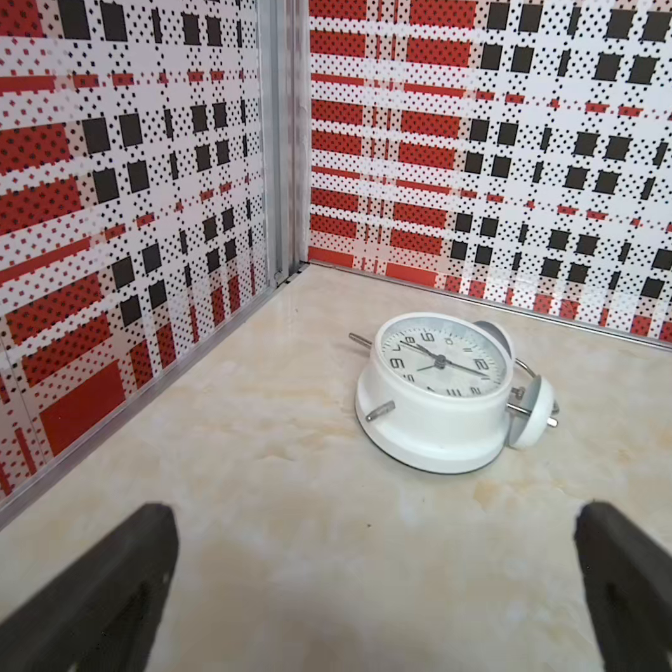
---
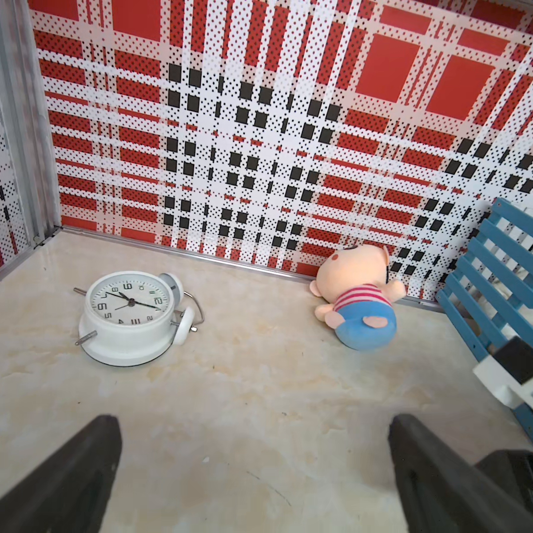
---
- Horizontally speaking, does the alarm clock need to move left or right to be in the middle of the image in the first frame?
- left
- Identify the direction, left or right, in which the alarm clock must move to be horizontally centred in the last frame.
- right
